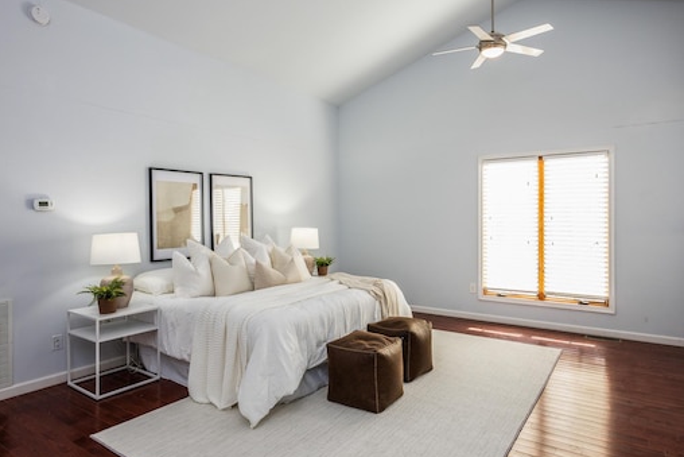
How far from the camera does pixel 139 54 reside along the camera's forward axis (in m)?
4.18

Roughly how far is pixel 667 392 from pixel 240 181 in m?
4.62

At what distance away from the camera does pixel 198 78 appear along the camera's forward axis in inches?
187

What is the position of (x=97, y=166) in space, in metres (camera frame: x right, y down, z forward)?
(-2.23, -0.57, 3.90)

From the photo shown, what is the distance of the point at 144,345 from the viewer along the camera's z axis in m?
3.94

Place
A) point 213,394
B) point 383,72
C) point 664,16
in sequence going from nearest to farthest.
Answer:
point 213,394, point 664,16, point 383,72

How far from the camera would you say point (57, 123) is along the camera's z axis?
3.62 meters

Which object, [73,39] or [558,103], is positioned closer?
[73,39]

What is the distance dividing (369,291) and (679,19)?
4315mm

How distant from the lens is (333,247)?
22.7ft

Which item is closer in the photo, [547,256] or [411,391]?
[411,391]

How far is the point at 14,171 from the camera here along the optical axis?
3370mm

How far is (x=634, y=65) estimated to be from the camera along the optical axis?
4.73 meters

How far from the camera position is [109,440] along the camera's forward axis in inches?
106

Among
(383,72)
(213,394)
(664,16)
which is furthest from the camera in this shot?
(383,72)

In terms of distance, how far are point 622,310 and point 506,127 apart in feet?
8.32

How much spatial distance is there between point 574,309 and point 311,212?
12.0 ft

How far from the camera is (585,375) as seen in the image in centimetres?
379

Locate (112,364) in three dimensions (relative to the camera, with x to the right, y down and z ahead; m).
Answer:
(-2.13, 1.26, 4.01)

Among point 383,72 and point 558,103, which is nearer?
point 558,103

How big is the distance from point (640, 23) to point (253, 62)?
14.3ft

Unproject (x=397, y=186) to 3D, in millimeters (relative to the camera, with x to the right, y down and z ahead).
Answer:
(832, -625, 6402)

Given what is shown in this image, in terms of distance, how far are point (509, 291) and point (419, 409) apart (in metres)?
3.02
